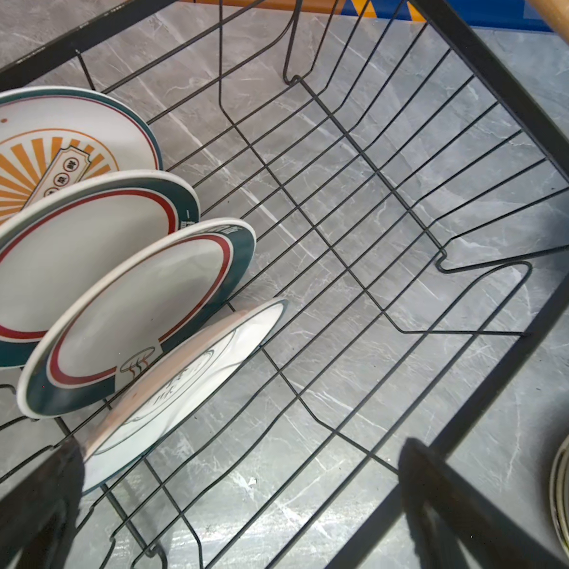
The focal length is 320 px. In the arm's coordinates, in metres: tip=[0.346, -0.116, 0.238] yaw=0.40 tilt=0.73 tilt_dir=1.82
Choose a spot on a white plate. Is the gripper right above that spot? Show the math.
White plate: at (30, 140)
Spot straight below the gripper: (208, 395)
Offset right in the image ≈ -0.119 m
Offset up in the image ≈ 0.153 m
Image right, in the arm's axes = (cos(yaw), sin(yaw)) = (cos(0.40), sin(0.40)) = (0.921, 0.389)
Image up, in the arm's axes = (-sin(yaw), cos(yaw)) = (-0.389, 0.921)
Move = offset right × image right + offset up × image up = -0.119 × (0.921, 0.389) + 0.153 × (-0.389, 0.921) = (-0.169, 0.095) m
Goal = tip + move = (0.346, -0.116) + (-0.169, 0.095) = (0.177, -0.021) m
Length of the move = √((-0.169)² + 0.095²) = 0.194 m
Lined up (within 0.02 m)? 0.194 ≥ 0.02, so no
